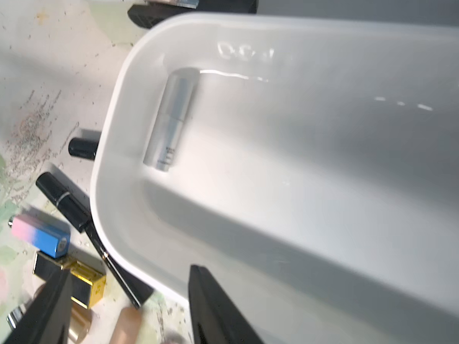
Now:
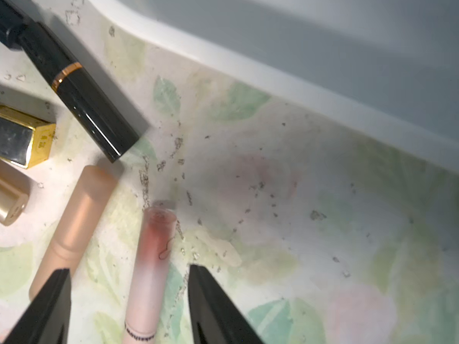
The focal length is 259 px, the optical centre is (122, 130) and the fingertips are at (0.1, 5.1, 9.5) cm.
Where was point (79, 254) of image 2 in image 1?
out of view
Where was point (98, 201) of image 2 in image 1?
[131, 336]
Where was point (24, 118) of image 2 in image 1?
[87, 274]
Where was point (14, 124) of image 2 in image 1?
[82, 281]
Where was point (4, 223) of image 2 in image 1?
[76, 343]
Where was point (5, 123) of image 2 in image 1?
[77, 279]
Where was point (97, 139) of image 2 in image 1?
[127, 294]
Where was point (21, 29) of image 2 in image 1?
[86, 224]
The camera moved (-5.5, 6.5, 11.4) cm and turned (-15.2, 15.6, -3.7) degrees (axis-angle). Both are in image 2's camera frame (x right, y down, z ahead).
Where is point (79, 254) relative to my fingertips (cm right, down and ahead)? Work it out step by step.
Same point in image 1: out of view, so can't triangulate
Estimated depth ~ 15.1 cm
Right of the camera ~ -2.5 cm
Down from the camera ~ 6.8 cm
Offset = (right, down, depth) - fingertips = (-2.5, 6.8, 15.1) - (0.1, 5.1, 9.5) = (-2.6, 1.7, 5.6) cm
Between the fingers? no
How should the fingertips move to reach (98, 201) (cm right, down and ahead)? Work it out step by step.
Same point in image 1: (131, 336)
Lens distortion: small
With the camera's turn undone = (131, 336) rotated by (15.2, -15.6, 3.7) degrees = (53, 244)
Disparity in x = 53 - 98 = -45 px
Pixels from centre = 53 - 122 = -69 px
Depth = (focal length * move right - pixels from centre * move ahead) / disparity = (259 * (-5.5) - (-69) * 11.4) / (-45) = (-1424.5 - (-786.6)) / (-45) = -637.9 / (-45) = 14.2 cm
Right of the camera ~ -1.3 cm
Down from the camera ~ 3.6 cm
Offset = (right, down, depth) - fingertips = (-1.3, 3.6, 14.2) - (0.1, 5.1, 9.5) = (-1.4, -1.5, 4.7) cm
Between the fingers? no
